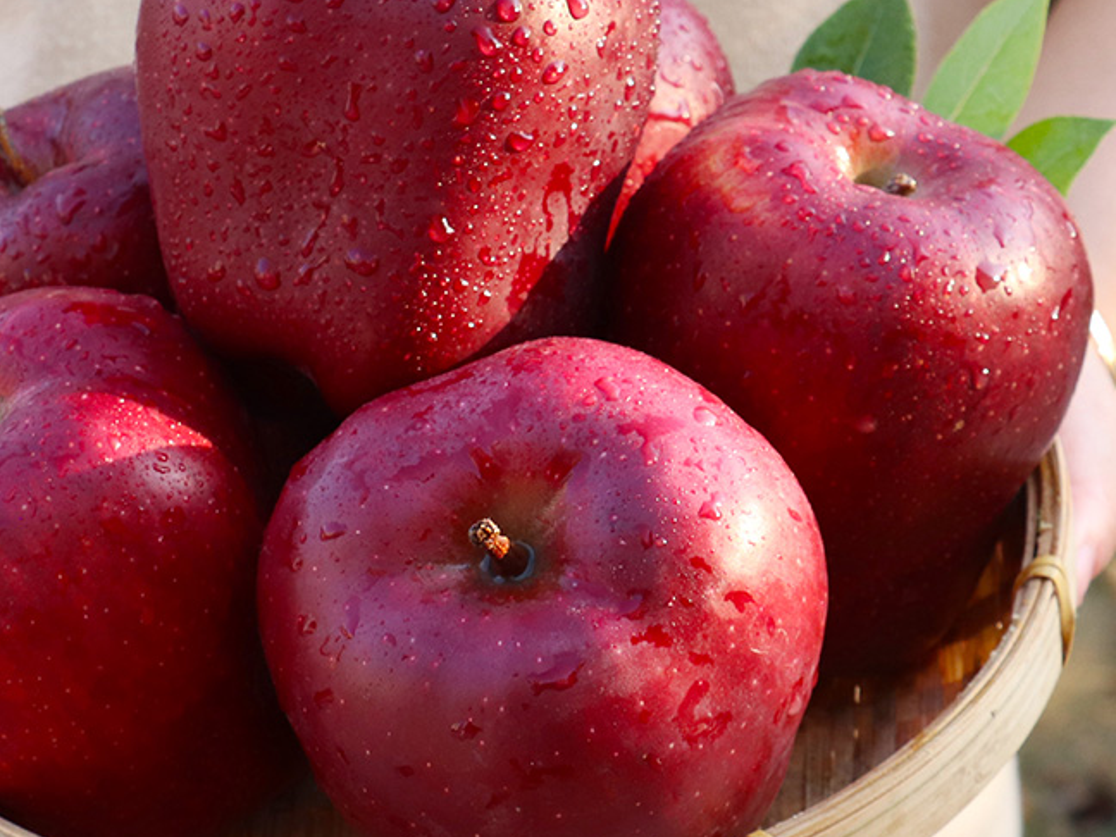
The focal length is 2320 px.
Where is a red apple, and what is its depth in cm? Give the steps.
Position in the image: (867, 329)
Edge pixels: (768, 81), (970, 593)
Size in pixels = sqrt((970 - 768)^2 + (593 - 81)^2) = 550 px
Physical size ≈ 8.2 cm
Depth = focal length * physical size / size in pixels = 2320 * 8.2 / 550 = 34.6 cm
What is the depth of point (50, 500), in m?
0.320
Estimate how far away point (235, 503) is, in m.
0.335
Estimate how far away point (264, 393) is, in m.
0.370
